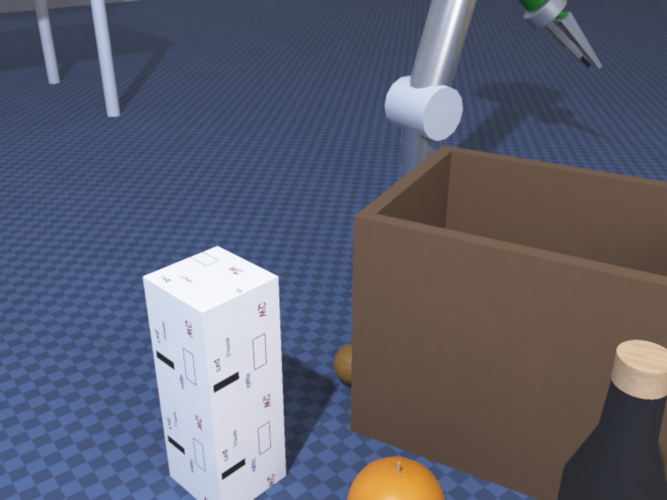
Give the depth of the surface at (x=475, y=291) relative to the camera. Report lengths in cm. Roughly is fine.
54
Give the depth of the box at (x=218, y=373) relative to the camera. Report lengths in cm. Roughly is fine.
51
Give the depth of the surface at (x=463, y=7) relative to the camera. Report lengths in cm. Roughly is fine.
93
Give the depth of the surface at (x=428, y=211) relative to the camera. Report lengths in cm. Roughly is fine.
69
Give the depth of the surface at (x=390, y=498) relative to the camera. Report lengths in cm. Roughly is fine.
51
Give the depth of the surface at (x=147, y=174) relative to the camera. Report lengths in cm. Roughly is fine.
126
